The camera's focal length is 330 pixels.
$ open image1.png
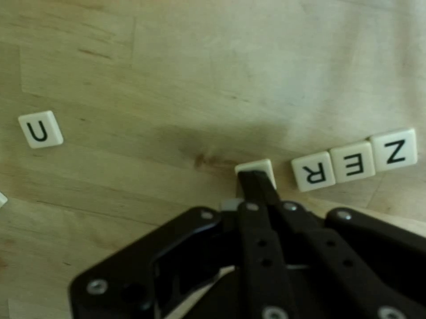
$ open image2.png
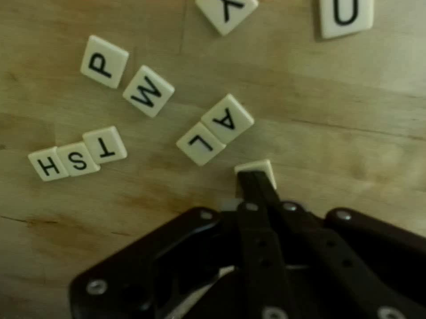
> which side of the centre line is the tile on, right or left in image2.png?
Left
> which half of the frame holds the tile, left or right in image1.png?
Right
